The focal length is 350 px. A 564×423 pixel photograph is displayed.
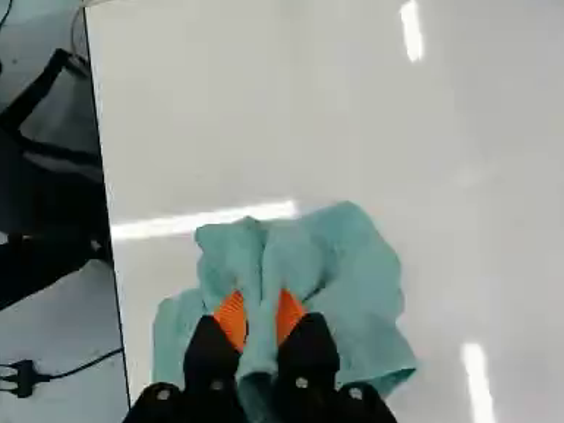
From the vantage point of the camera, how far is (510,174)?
0.997 ft

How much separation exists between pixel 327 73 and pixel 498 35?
149 mm

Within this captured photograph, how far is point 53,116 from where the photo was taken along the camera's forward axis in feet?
3.78

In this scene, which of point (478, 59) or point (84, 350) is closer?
point (478, 59)

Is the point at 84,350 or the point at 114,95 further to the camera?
the point at 84,350

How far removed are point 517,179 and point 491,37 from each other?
12.5cm

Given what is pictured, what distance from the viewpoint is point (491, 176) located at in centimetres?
30.4

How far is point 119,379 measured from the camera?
39.72 inches

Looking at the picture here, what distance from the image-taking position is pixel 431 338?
27.9 centimetres

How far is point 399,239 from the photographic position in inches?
11.59

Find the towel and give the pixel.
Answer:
(356,275)

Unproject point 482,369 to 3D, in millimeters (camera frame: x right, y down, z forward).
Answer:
(157, 125, 275)

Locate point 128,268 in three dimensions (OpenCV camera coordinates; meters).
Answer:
(-0.133, 0.050, 0.291)

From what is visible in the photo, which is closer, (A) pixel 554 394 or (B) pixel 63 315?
(A) pixel 554 394

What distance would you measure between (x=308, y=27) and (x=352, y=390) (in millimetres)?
306

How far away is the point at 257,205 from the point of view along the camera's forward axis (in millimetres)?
300

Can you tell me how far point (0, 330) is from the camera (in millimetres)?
1039

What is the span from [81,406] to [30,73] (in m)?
1.12
